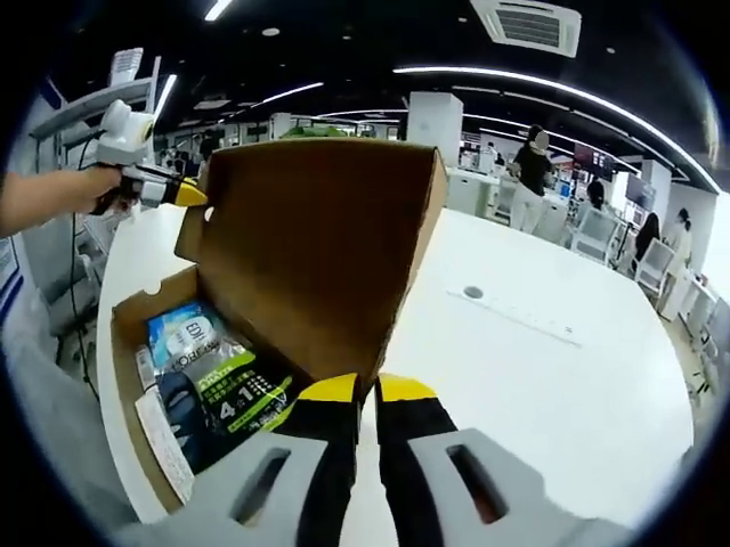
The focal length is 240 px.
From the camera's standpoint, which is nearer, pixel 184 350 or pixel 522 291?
pixel 184 350

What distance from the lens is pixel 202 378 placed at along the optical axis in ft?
0.544

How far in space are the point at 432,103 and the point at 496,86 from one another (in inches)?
64.94

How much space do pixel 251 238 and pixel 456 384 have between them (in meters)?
0.275

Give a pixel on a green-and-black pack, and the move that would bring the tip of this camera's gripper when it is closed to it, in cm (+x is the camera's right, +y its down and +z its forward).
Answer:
(245,393), offset (-10.8, 4.4, 2.9)

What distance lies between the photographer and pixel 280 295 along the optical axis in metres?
0.186

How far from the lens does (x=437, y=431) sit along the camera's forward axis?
0.061 meters

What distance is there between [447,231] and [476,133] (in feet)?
21.066

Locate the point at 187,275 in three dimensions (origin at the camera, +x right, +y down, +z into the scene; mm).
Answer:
(-250, 8, 270)

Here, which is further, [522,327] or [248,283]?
[522,327]

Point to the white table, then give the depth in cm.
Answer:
(548,376), 23.8 cm

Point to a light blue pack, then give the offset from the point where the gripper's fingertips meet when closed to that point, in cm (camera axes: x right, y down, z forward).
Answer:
(183, 336), offset (-24.0, 2.9, 10.0)

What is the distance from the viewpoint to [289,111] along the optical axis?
17.304ft

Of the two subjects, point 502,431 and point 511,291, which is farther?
point 511,291

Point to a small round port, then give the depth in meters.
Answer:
(473, 293), 0.415 meters

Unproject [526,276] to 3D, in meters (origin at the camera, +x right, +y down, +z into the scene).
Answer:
(0.383, 0.016, 0.484)

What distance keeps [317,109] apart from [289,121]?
0.837m

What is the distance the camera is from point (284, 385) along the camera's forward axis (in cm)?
16.7

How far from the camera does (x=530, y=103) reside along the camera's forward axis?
3.256 meters

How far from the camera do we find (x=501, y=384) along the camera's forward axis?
0.240 meters

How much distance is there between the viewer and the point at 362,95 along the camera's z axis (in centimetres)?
493.8
